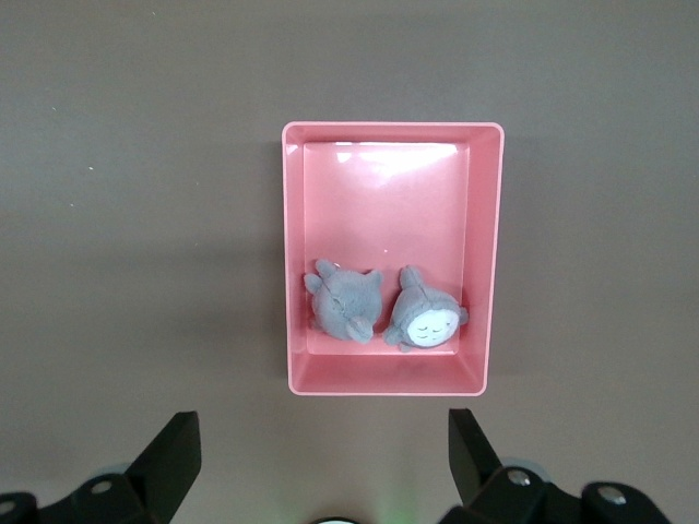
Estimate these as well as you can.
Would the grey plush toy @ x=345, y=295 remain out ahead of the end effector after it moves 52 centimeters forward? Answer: no
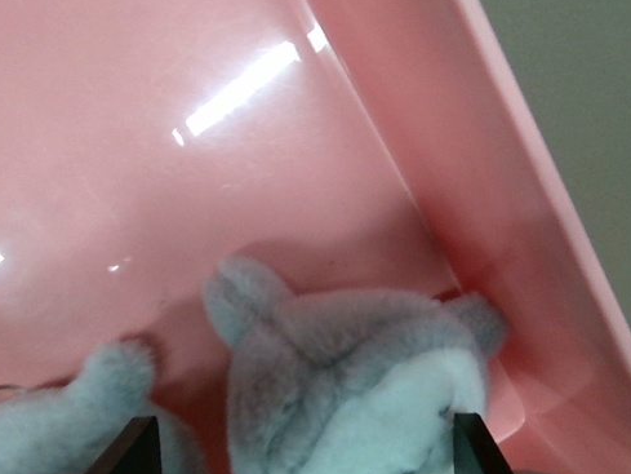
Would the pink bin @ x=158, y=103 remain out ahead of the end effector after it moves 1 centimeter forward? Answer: yes
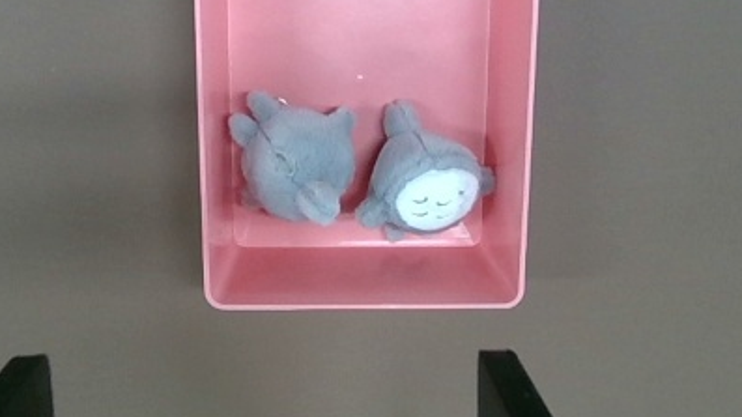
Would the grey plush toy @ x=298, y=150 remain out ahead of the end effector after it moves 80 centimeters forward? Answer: no
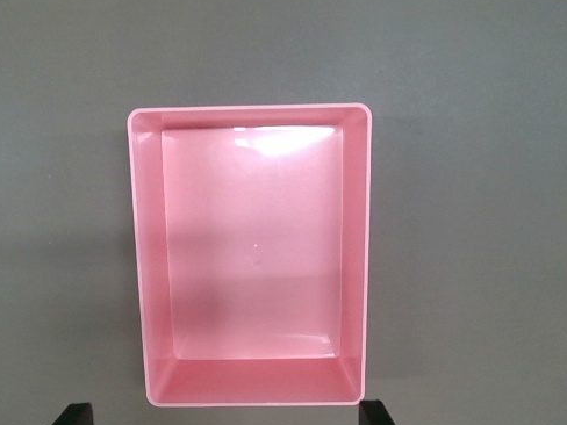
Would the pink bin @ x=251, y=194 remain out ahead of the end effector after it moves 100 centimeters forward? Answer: no
